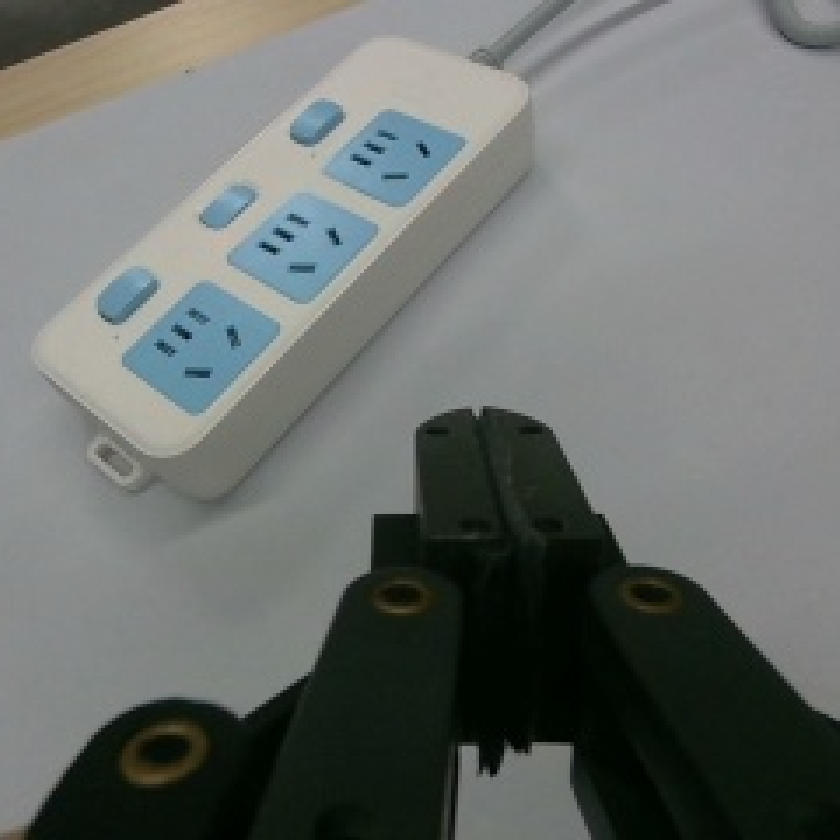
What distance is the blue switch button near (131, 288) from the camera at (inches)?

8.6

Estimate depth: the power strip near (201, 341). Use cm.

20.6

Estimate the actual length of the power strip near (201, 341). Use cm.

17.5

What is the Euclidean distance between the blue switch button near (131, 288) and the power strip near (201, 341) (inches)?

1.2

